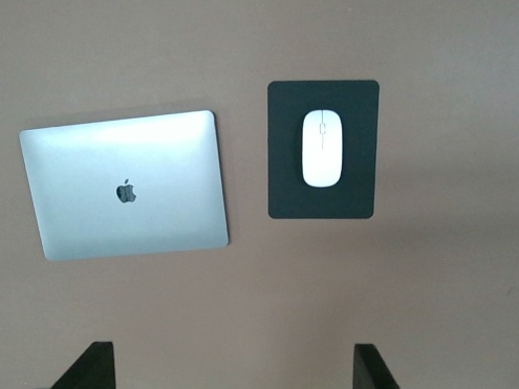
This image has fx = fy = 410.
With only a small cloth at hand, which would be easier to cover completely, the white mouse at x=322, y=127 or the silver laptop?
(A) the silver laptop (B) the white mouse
B
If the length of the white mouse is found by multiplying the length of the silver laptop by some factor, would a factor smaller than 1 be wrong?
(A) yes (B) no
B
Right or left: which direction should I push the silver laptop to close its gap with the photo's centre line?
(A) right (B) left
A
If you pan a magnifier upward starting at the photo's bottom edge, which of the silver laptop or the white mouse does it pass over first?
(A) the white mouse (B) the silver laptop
B
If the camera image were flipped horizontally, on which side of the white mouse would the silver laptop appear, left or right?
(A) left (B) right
B
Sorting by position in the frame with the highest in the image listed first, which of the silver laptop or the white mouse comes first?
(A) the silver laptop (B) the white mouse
B
